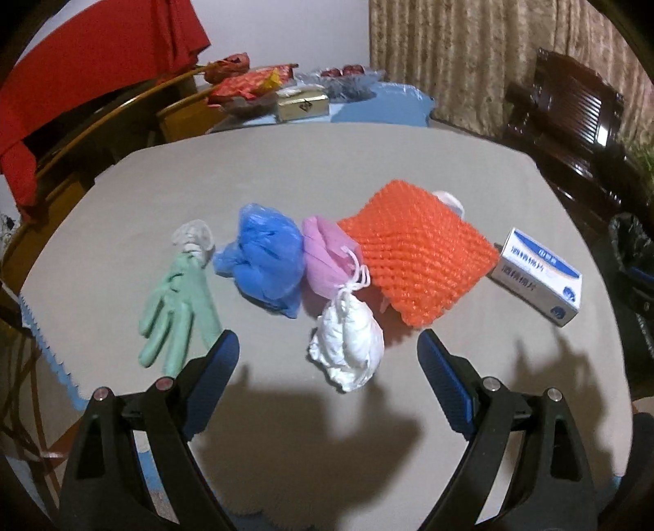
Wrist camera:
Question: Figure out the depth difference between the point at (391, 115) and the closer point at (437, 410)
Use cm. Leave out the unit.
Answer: 36.2

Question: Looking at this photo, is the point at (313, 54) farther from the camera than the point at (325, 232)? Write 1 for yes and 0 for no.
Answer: 1

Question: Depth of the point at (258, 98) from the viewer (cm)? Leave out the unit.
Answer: 50.3

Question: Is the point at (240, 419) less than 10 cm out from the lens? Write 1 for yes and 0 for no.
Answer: 0

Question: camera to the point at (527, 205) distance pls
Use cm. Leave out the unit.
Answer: 28.0

